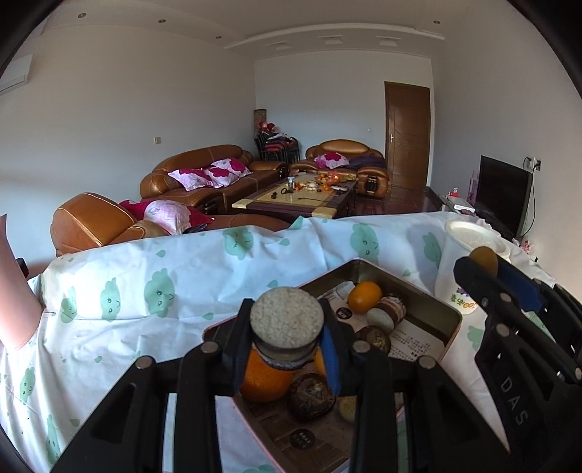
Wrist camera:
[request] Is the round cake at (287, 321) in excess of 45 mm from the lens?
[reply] yep
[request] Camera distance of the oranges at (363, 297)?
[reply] 224 mm from the camera.
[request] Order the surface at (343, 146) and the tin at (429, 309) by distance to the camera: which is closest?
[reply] The tin at (429, 309), I think.
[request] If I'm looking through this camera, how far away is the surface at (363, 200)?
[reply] Maybe 3061 mm.
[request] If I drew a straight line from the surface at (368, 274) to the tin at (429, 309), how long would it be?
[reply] My estimate is 87 mm.
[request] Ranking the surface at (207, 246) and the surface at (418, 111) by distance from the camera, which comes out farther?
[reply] It's the surface at (418, 111).
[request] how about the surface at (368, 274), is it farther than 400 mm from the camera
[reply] nope
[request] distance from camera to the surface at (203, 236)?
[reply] Depth: 287 mm.
